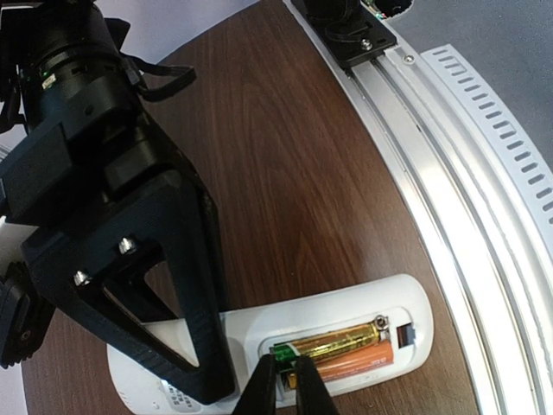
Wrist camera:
**Tell me the depth offset from pixel x=330, y=326 to pixel x=260, y=72. Measure in inches. Roughly is fine.**
8 inches

**Depth of pixel x=305, y=144 from the viewer, in inches? Roughly is fine.**
10 inches

**Need to know the nearer one: pixel x=358, y=184 or pixel x=208, y=353.**
pixel x=208, y=353

**How far away from the viewer does pixel x=250, y=205 sit, in inches? Roughly is fine.**
10 inches

**How far from the camera would you say pixel x=95, y=270 is, in inches? Roughly is fine.**
3 inches

**How far is it from pixel x=95, y=270 over to pixel x=358, y=184, in inches? Roughly is fine.**
8 inches

